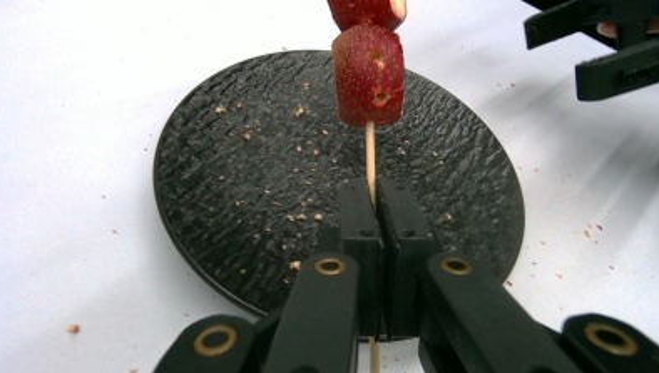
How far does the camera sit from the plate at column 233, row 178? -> About 19.8 cm
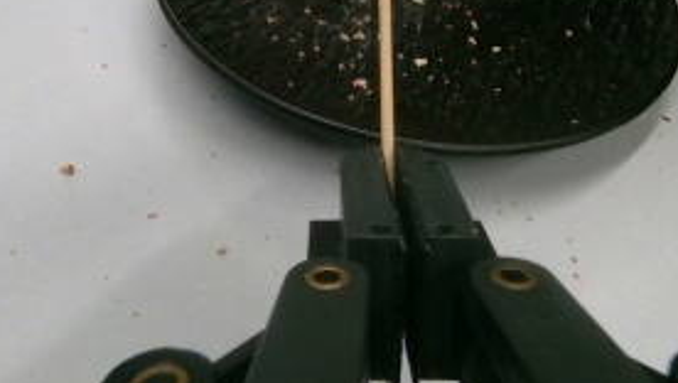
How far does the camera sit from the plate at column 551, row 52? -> About 20.0 cm
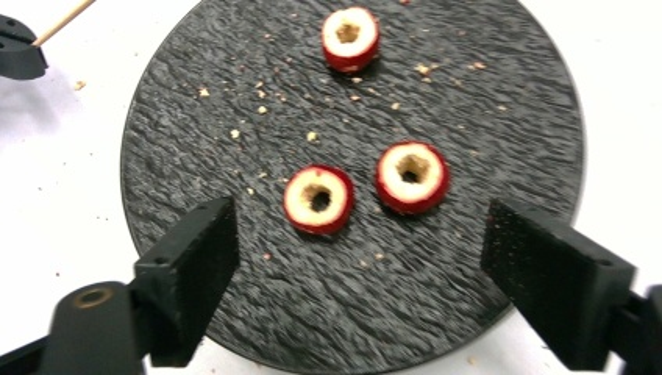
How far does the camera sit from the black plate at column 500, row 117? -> About 15.1 cm
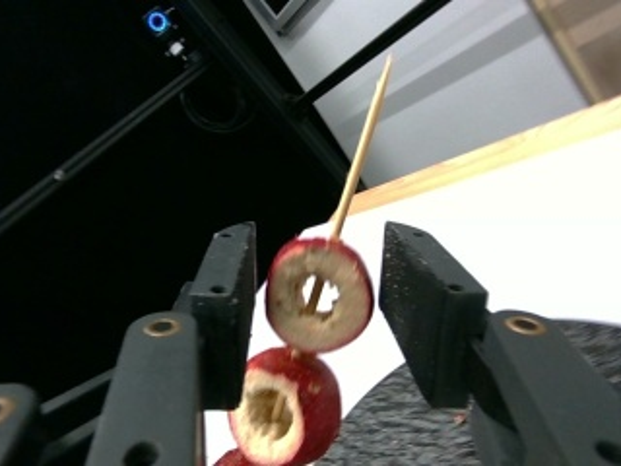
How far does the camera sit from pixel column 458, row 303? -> About 7.6 cm
